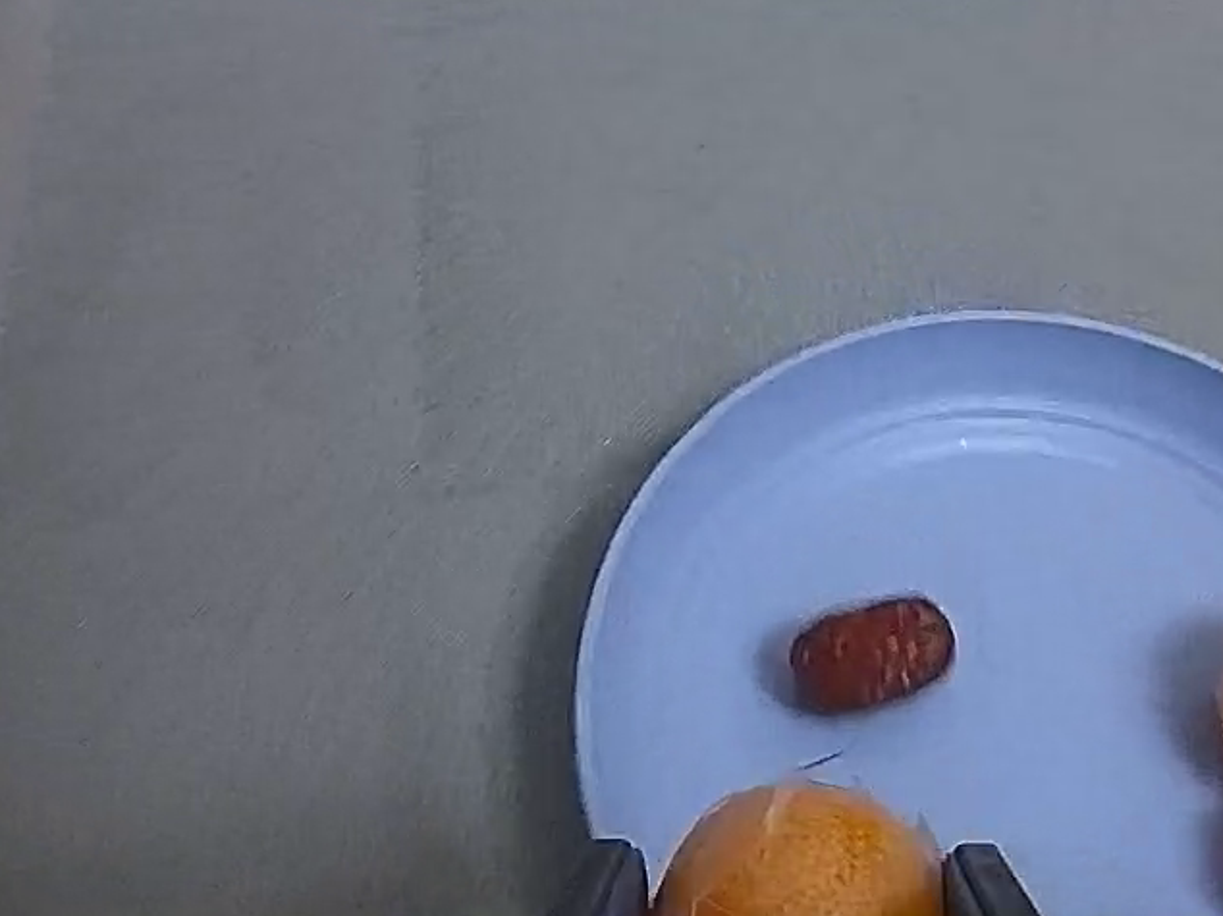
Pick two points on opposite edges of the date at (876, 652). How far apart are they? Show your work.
True size ≈ 3.3 cm
Edges: (792, 678), (951, 631)
Size in the image = √((951 − 792)² + (678 − 631)²) = 166 px
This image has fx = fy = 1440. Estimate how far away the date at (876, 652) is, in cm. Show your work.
Distance = focal length × true size ÷ size in the image = 1440 × 3.3 ÷ 166 = 28.6 cm
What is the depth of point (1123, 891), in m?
0.273
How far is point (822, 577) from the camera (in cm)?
29.6
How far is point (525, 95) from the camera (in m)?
0.369
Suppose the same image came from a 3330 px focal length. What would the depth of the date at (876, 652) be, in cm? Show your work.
Distance = focal length × true size ÷ size in the image = 3330 × 3.3 ÷ 166 = 66.2 cm
